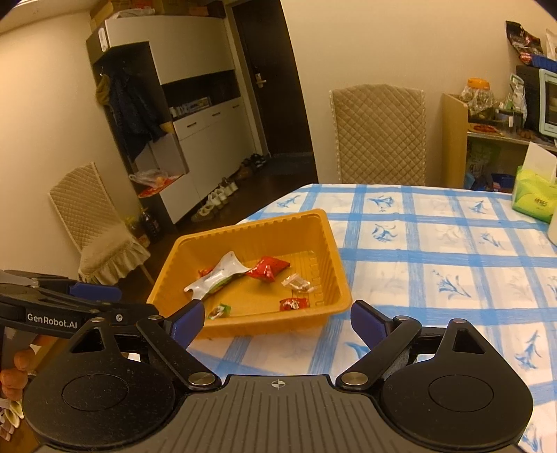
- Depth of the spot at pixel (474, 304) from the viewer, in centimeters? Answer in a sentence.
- The camera is separated from the spot at pixel (474, 304) by 28 cm.
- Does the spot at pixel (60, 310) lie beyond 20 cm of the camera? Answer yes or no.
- No.
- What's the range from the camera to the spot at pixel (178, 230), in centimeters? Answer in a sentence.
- The estimated depth of the spot at pixel (178, 230) from the camera is 217 cm.
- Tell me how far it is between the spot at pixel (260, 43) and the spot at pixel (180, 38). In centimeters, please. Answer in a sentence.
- Going straight from the spot at pixel (260, 43) to the spot at pixel (180, 38) covers 107 cm.
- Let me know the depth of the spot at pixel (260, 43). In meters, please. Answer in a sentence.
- From the lens, the spot at pixel (260, 43) is about 2.44 m away.
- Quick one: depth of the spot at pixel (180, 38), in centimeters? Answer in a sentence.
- From the lens, the spot at pixel (180, 38) is about 178 cm away.
